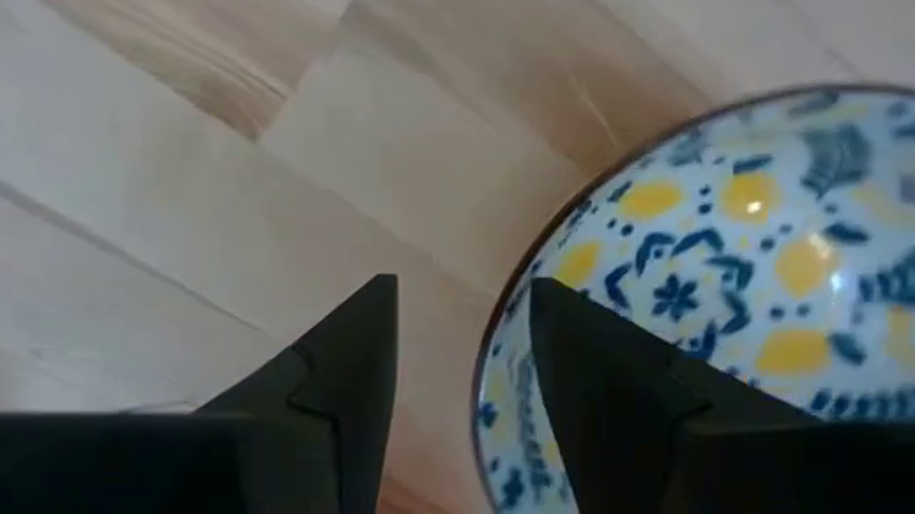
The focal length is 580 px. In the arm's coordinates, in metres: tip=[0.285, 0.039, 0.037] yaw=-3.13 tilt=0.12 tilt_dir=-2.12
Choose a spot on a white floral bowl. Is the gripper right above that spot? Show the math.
White floral bowl: at (762, 248)
Where the gripper would land: (446, 223)
Error right in the picture ~ 0.083 m
Error up in the picture ~ -0.004 m
Picture right, in the arm's axes = (cos(yaw), sin(yaw)) = (cos(-3.13), sin(-3.13)) = (-1.000, -0.012)
Picture up, in the arm's axes = (-sin(yaw), cos(yaw)) = (0.012, -1.000)
Move = error right * picture right + error up * picture up = 0.083 * (-1.000, -0.012) + (-0.004) * (0.012, -1.000) = (-0.083, 0.003) m
Goal = tip + move = (0.285, 0.039) + (-0.083, 0.003) = (0.202, 0.042) m
Length of the move = sqrt((-0.083)**2 + 0.003**2) = 0.083 m
Lined up (within 0.02 m)? 0.083 >= 0.02, so no
